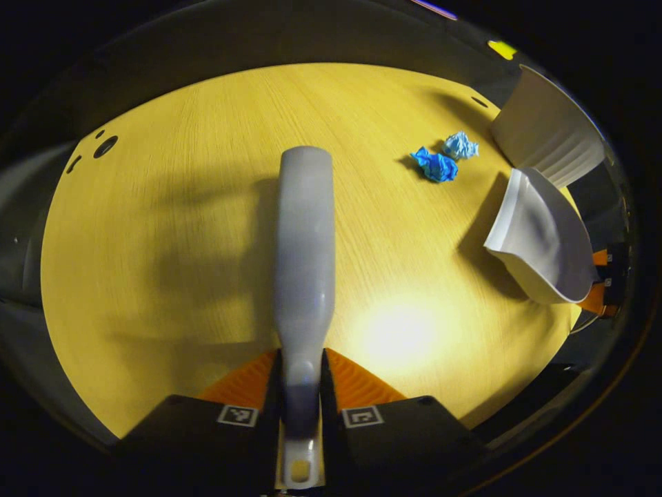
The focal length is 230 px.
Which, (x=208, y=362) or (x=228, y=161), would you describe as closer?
(x=208, y=362)

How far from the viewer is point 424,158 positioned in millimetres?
206

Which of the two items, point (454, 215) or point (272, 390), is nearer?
point (272, 390)

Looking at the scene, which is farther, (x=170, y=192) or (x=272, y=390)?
(x=170, y=192)

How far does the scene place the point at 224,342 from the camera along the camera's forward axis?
0.138 m

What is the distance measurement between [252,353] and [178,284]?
8.6cm

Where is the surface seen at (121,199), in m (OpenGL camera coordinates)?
(-0.220, 0.064, -0.150)

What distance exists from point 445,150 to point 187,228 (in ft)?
1.022

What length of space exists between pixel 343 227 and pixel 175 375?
0.206 meters

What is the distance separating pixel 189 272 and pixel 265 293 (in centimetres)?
6.6

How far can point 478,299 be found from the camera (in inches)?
7.44

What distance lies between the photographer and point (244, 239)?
0.164m

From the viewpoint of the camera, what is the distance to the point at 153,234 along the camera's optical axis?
0.490 ft

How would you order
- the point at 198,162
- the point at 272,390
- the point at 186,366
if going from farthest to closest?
1. the point at 198,162
2. the point at 186,366
3. the point at 272,390

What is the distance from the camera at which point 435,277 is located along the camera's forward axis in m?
0.186

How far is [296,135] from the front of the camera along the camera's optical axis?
20.5 cm

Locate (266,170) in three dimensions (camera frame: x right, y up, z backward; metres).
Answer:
(-0.058, 0.083, -0.186)

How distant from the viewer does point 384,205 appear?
7.75 inches

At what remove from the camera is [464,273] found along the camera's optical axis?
0.635 ft

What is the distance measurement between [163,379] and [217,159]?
242 mm

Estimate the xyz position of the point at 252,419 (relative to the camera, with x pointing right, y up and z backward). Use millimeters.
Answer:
(-27, -74, -55)

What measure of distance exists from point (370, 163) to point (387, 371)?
0.222 metres

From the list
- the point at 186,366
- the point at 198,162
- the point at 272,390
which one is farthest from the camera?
the point at 198,162
